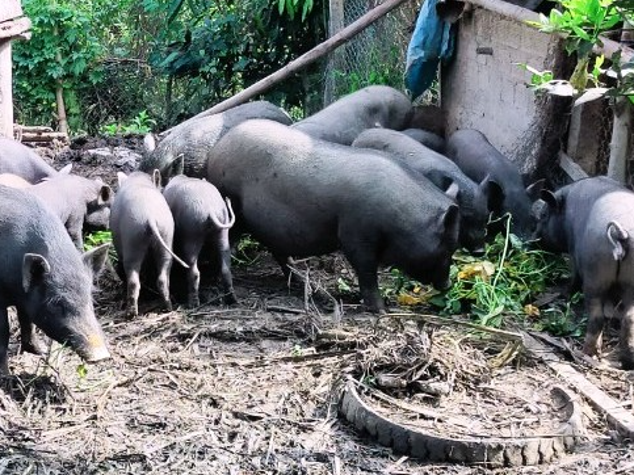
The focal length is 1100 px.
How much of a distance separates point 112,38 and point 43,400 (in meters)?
12.0

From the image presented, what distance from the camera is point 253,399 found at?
4983 millimetres

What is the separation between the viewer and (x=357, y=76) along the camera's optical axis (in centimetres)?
1064

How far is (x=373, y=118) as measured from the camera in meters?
8.45

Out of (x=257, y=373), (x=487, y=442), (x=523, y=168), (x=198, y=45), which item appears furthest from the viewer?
(x=198, y=45)

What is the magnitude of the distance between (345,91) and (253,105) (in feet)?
8.70

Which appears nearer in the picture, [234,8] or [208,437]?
[208,437]

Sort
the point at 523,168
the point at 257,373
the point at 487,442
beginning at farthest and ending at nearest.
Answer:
the point at 523,168
the point at 257,373
the point at 487,442

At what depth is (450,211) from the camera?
19.6 ft

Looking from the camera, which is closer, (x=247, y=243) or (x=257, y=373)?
(x=257, y=373)

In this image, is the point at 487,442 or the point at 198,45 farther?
the point at 198,45

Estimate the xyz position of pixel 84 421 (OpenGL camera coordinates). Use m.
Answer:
(-0.99, -0.79, -4.64)

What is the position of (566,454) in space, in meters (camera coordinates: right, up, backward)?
(0.99, -0.87, -4.49)

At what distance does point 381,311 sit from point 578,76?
1997mm

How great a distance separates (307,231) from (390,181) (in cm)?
58

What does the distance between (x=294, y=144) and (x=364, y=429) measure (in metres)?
2.44

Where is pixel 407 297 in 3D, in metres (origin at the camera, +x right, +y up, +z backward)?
(0.52, -0.35, -6.43)

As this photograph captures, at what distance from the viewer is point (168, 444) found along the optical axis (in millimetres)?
4461

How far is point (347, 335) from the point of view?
558cm

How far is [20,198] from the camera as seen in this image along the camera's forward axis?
199 inches

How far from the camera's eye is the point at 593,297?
18.1 ft

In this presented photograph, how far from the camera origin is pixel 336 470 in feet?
13.9

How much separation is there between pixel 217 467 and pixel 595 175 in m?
3.65
